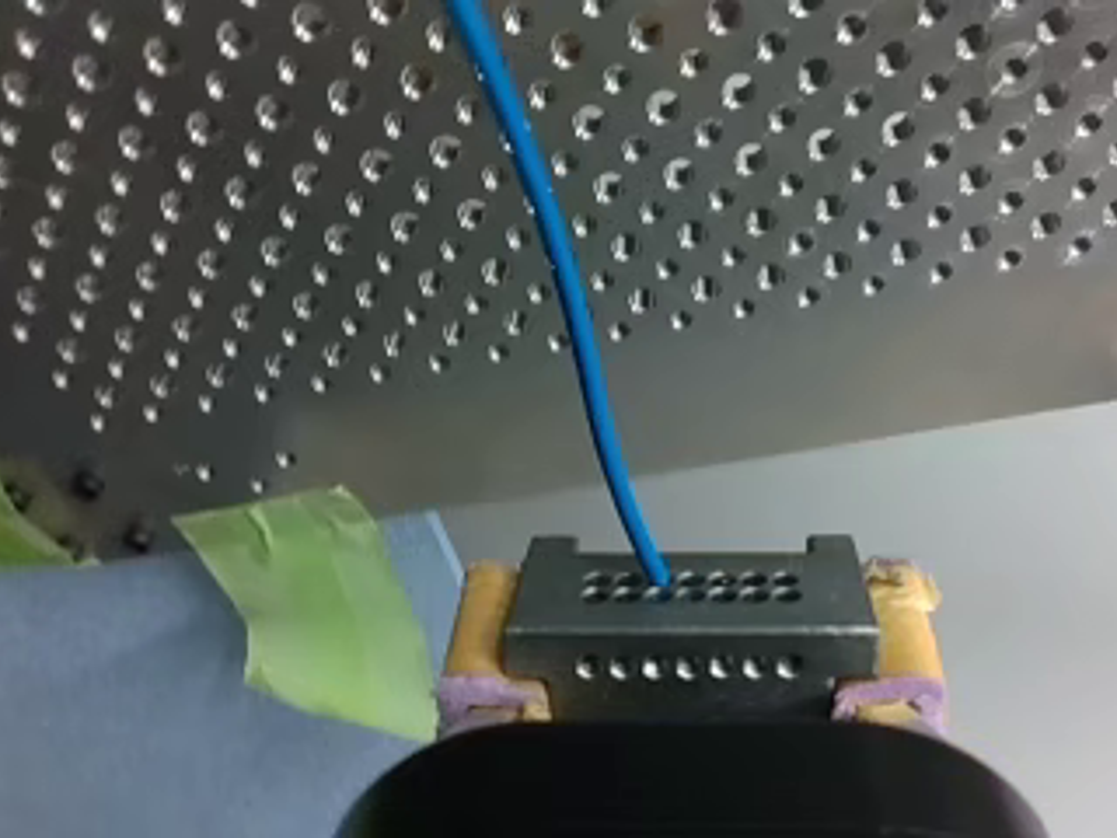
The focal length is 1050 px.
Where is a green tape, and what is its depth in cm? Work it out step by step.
Location: (294, 556)
Opposite edges: (267, 504), (365, 724)
Apparent size = sqrt((365 - 267)^2 + (724 - 504)^2) = 241 px
Real size: about 9.3 cm
Distance from the camera = focal length * real size / apparent size = 1050 * 9.3 / 241 = 40.5 cm
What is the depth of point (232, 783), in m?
0.507
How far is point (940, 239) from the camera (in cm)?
30.8
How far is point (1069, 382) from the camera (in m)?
0.352
